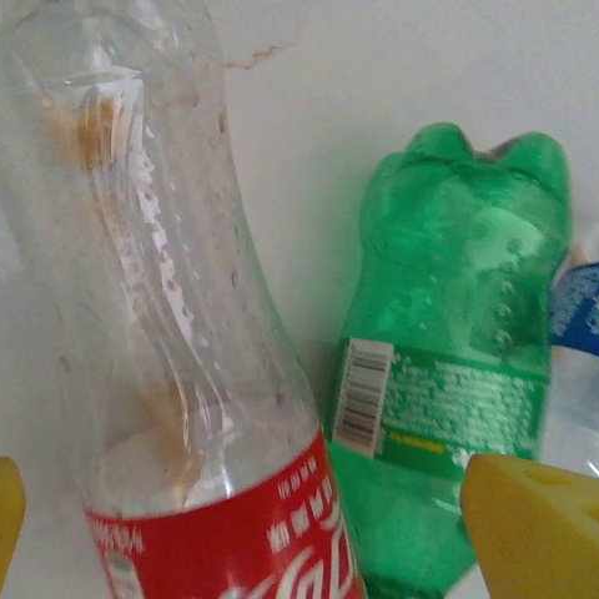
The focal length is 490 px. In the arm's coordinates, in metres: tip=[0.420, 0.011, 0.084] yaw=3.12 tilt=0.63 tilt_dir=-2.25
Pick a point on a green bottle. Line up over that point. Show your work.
Green bottle: pixel (457, 399)
Where the gripper would land: (235, 477)
Error right in the picture ≈ 0.063 m
Error up in the picture ≈ 0.009 m
Picture right, in the arm's axes = (cos(yaw), sin(yaw)) = (cos(3.12), sin(3.12)) = (-1.000, 0.022)
Picture up, in the arm's axes = (-sin(yaw), cos(yaw)) = (-0.022, -1.000)
Move = error right · picture right + error up · picture up = 0.063 · (-1.000, 0.022) + 0.009 · (-0.022, -1.000) = (-0.063, -0.008) m
Goal = tip + move = (0.420, 0.011) + (-0.063, -0.008) = (0.357, 0.003) m
Length of the move = √((-0.063)² + (-0.008)²) = 0.064 m
Lined up before moving (within 0.02 m)? 0.064 ≥ 0.02, so no
